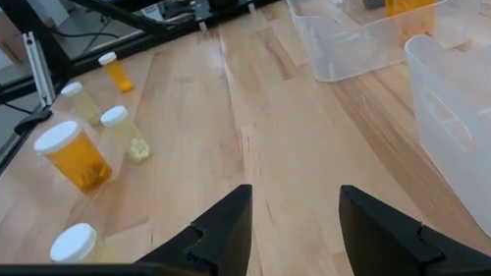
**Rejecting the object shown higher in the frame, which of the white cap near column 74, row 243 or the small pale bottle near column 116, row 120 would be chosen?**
the white cap

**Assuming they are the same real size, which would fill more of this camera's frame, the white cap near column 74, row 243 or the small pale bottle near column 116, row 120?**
the white cap

